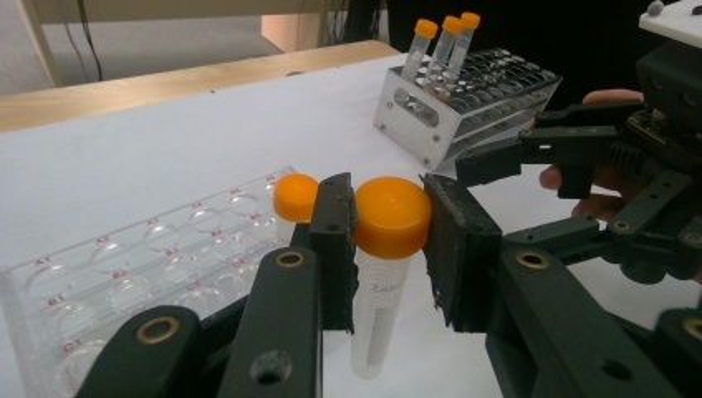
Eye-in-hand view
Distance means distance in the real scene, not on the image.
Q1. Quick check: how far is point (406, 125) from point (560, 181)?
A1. approx. 0.200 meters

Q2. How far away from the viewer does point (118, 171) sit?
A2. approx. 0.306 meters

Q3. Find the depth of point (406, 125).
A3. approx. 0.397 meters

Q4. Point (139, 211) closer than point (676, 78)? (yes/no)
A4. no

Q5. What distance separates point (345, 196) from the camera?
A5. approx. 0.096 meters

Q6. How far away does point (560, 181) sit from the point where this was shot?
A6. approx. 0.222 meters

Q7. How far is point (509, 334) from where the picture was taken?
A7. approx. 0.073 meters

